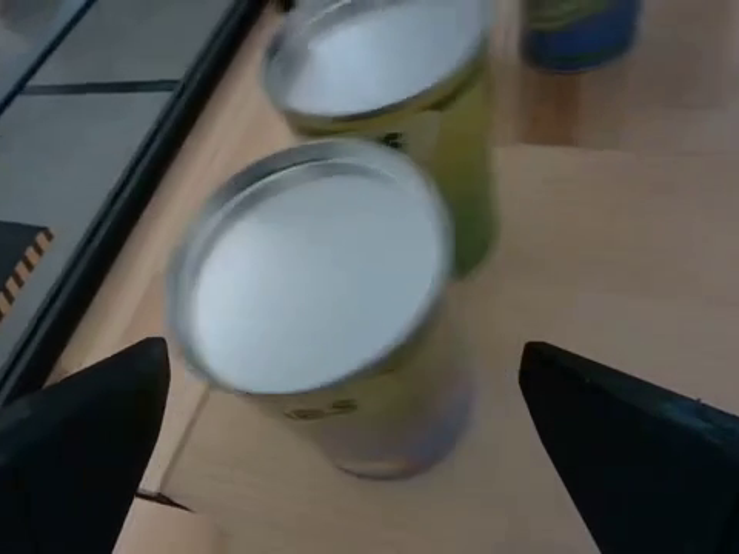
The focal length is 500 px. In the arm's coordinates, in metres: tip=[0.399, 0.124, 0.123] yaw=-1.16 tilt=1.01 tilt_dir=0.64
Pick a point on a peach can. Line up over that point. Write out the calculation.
Peach can: pixel (316, 293)
Going straight down, the gripper lands at: (358, 369)
Error right in the image ≈ -0.005 m
Error up in the image ≈ 0.013 m
Image right, in the arm's axes = (cos(yaw), sin(yaw)) = (cos(-1.16), sin(-1.16)) = (0.399, -0.917)
Image up, in the arm's axes = (-sin(yaw), cos(yaw)) = (0.917, 0.399)
Move = error right × image right + error up × image up = -0.005 × (0.399, -0.917) + 0.013 × (0.917, 0.399) = (0.010, 0.010) m
Target = tip + move = (0.399, 0.124) + (0.010, 0.010) = (0.409, 0.134) m
Distance to move = √(0.010² + 0.010²) = 0.014 m
Lined up to begin with (within 0.02 m)? 0.014 < 0.02, so yes
